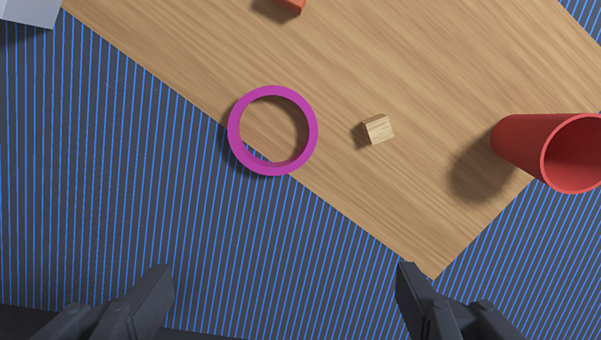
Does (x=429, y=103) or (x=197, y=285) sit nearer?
(x=429, y=103)

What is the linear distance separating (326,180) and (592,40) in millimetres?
320

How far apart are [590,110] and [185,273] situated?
51.0cm

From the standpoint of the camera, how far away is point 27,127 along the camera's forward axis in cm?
36.0

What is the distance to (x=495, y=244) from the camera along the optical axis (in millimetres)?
419

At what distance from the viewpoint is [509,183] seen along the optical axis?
39.7cm

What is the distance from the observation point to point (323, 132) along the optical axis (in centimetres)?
37.3

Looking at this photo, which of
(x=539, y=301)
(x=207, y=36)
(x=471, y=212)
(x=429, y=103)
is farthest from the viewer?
(x=539, y=301)

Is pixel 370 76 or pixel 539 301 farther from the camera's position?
pixel 539 301

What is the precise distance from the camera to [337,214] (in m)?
0.400

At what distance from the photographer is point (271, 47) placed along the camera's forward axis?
34.7 cm

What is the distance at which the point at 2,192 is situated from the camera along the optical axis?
0.378m

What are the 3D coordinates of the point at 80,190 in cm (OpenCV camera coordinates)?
(-25.1, 2.4, 38.1)

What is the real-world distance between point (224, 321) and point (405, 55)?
0.390 metres

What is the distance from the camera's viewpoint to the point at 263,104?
36.2 cm

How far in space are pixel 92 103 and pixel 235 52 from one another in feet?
0.534

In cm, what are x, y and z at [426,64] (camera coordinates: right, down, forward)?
(13.4, -11.2, 35.7)
